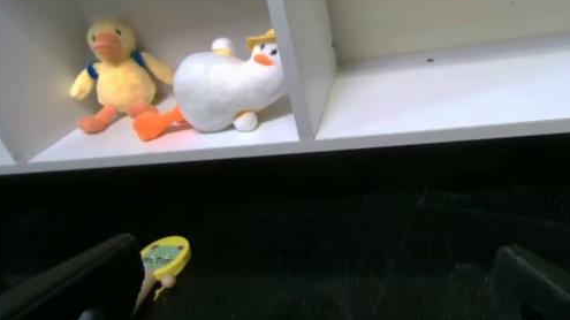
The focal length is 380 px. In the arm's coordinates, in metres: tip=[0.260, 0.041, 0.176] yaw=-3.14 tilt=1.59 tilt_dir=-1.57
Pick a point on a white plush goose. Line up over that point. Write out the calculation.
White plush goose: pixel (226, 90)
Spot straight below the gripper: below the picture
Gap right in the picture ≈ -0.099 m
Gap up in the picture ≈ 0.243 m
Picture right, in the arm's axes = (cos(yaw), sin(yaw)) = (cos(-3.14), sin(-3.14)) = (-1.000, -0.002)
Picture up, in the arm's axes = (-sin(yaw), cos(yaw)) = (0.002, -1.000)
Move = gap right · picture right + gap up · picture up = -0.099 · (-1.000, -0.002) + 0.243 · (0.002, -1.000) = (0.099, -0.243) m
Goal = tip + move = (0.260, 0.041) + (0.099, -0.243) = (0.359, -0.202) m
Length of the move = √(0.099² + (-0.243)²) = 0.262 m
Lined up to begin with (within 0.02 m)? 0.262 ≥ 0.02, so no
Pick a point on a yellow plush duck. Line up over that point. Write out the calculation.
Yellow plush duck: pixel (120, 77)
Spot straight below the gripper: below the picture
Gap right in the picture ≈ -0.250 m
Gap up in the picture ≈ 0.338 m
Picture right, in the arm's axes = (cos(yaw), sin(yaw)) = (cos(-3.14), sin(-3.14)) = (-1.000, -0.002)
Picture up, in the arm's axes = (-sin(yaw), cos(yaw)) = (0.002, -1.000)
Move = gap right · picture right + gap up · picture up = -0.250 · (-1.000, -0.002) + 0.338 · (0.002, -1.000) = (0.251, -0.338) m
Goal = tip + move = (0.260, 0.041) + (0.251, -0.338) = (0.511, -0.297) m
Length of the move = √(0.251² + (-0.338)²) = 0.421 m
Lined up to begin with (within 0.02 m)? 0.421 ≥ 0.02, so no
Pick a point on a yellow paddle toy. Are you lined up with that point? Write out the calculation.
Yellow paddle toy: pixel (164, 259)
Spot straight below the gripper: below the picture
Gap right in the picture ≈ -0.177 m
Gap up in the picture ≈ 0.167 m
Picture right, in the arm's axes = (cos(yaw), sin(yaw)) = (cos(-3.14), sin(-3.14)) = (-1.000, -0.002)
Picture up, in the arm's axes = (-sin(yaw), cos(yaw)) = (0.002, -1.000)
Move = gap right · picture right + gap up · picture up = -0.177 · (-1.000, -0.002) + 0.167 · (0.002, -1.000) = (0.177, -0.167) m
Goal = tip + move = (0.260, 0.041) + (0.177, -0.167) = (0.437, -0.126) m
Length of the move = √(0.177² + (-0.167)²) = 0.243 m
Lined up (within 0.02 m)? 0.243 ≥ 0.02, so no
